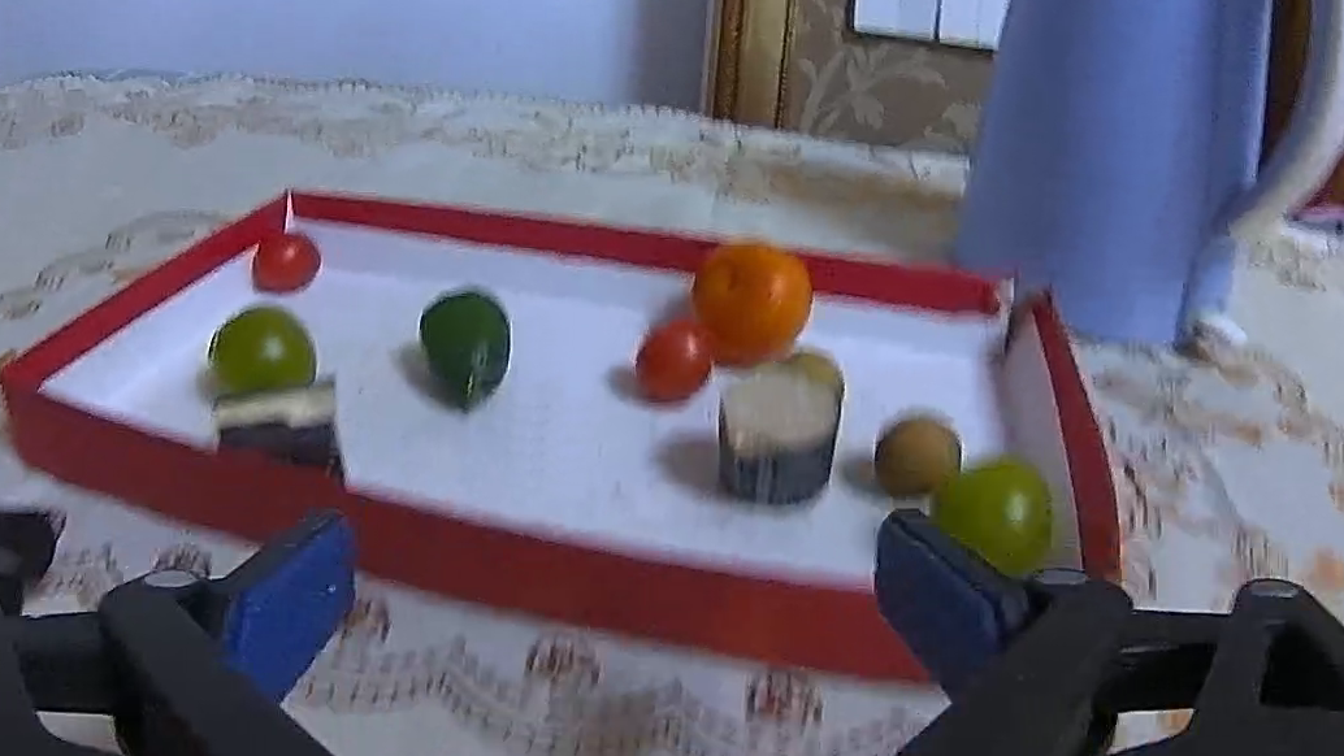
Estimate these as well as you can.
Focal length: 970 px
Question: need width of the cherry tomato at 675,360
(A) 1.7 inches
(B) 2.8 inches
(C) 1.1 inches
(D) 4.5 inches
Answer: (C)

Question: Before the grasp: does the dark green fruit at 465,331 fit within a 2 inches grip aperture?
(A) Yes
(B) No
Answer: (A)

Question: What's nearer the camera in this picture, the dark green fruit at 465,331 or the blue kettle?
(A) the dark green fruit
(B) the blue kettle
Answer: (A)

